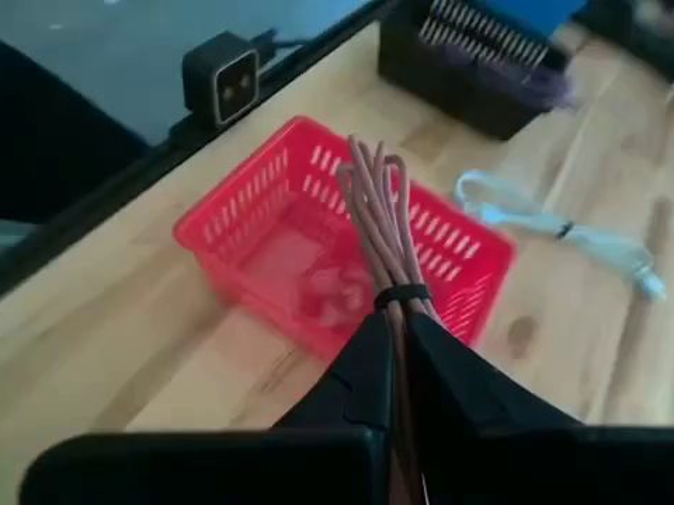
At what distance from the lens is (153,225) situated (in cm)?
28.0

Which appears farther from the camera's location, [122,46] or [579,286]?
[122,46]

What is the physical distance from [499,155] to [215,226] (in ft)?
0.83

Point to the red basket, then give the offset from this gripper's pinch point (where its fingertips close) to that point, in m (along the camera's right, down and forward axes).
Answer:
(240, 216), offset (-0.070, -0.040, 0.156)

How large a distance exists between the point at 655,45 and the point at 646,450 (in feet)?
2.13

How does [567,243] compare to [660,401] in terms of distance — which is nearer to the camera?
[660,401]

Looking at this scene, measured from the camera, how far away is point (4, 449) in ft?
0.68

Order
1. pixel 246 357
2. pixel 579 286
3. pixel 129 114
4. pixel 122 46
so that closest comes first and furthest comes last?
pixel 246 357
pixel 579 286
pixel 129 114
pixel 122 46

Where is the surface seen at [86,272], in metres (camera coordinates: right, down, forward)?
(-0.138, 0.011, 0.257)

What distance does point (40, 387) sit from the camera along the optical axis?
0.22 meters

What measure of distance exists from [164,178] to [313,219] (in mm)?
99

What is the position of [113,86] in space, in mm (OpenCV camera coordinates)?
(-701, -522, 1459)

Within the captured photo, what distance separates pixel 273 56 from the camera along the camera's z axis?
0.35 meters

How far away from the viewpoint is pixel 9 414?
216 mm

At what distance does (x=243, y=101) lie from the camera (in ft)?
1.07

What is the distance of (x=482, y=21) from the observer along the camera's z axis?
410 mm

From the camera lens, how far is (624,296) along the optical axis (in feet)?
1.08

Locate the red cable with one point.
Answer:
[375,198]

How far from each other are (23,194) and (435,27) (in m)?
0.36
